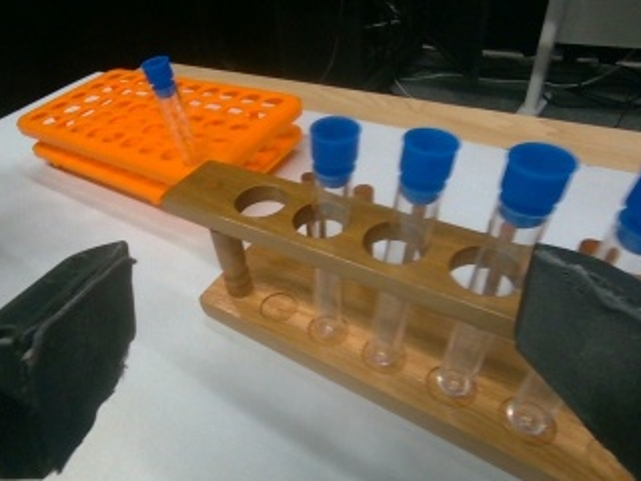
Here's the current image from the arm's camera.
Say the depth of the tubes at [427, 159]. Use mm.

roughly 125 mm

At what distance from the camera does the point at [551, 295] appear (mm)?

roughly 84 mm

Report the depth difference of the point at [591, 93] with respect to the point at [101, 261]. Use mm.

roughly 1624 mm

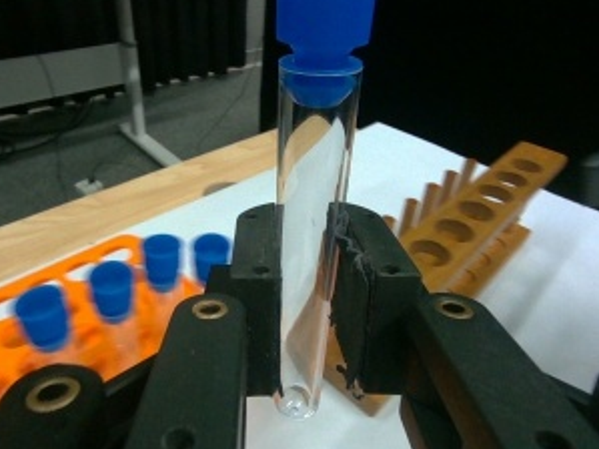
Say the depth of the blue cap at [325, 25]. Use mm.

roughly 60 mm

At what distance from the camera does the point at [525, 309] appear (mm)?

roughly 334 mm

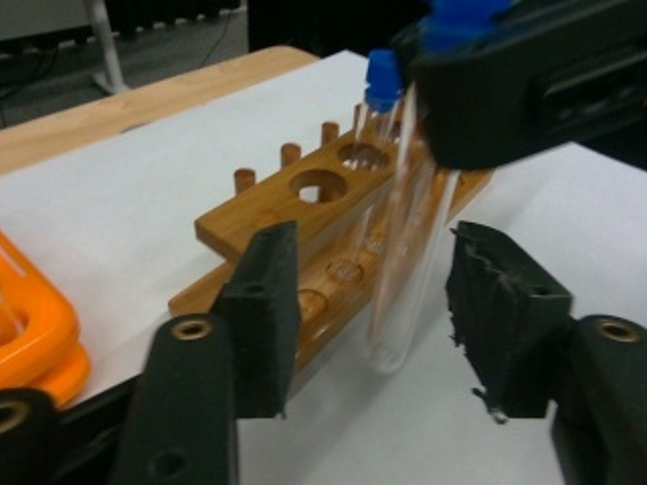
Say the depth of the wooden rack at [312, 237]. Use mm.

roughly 149 mm

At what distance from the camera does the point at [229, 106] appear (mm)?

roughly 387 mm

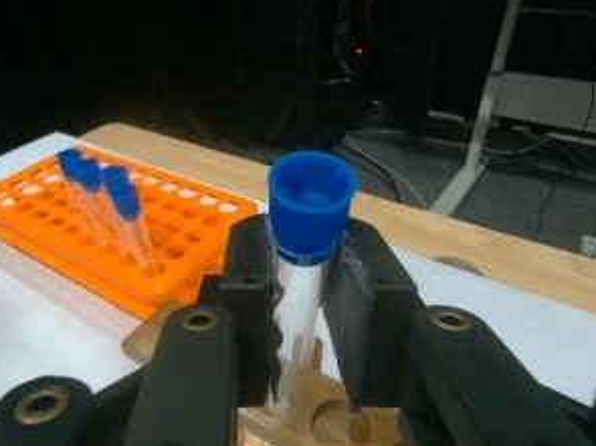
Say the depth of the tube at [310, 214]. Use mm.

roughly 69 mm

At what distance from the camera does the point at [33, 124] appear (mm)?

roughly 1173 mm

